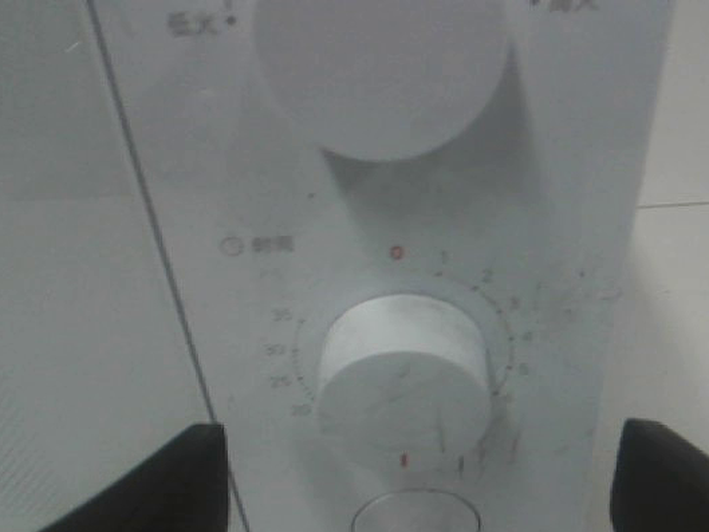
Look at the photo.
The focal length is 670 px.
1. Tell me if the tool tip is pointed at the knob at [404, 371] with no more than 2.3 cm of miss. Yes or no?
yes
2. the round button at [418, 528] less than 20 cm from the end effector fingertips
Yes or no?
yes
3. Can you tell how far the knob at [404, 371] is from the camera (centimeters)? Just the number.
13.0
